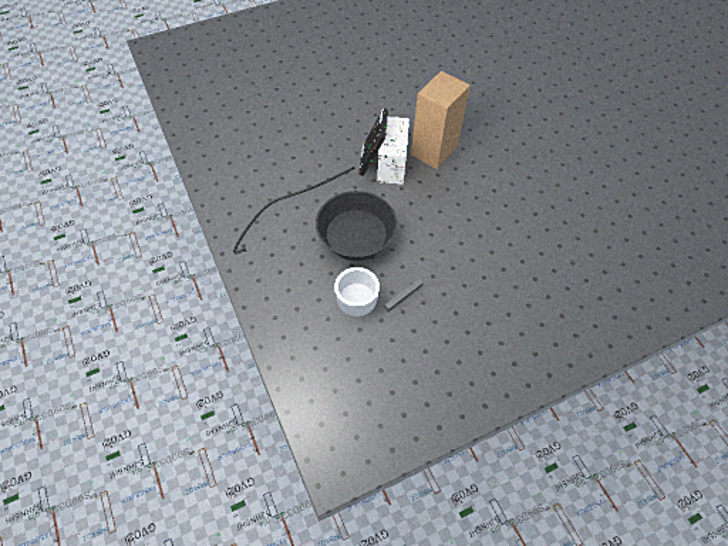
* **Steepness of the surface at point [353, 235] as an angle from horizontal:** 0 degrees
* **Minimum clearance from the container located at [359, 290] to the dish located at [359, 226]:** 2 cm
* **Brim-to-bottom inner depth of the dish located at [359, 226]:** 3 cm
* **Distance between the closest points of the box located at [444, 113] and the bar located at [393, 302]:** 23 cm
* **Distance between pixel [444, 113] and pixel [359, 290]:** 31 cm
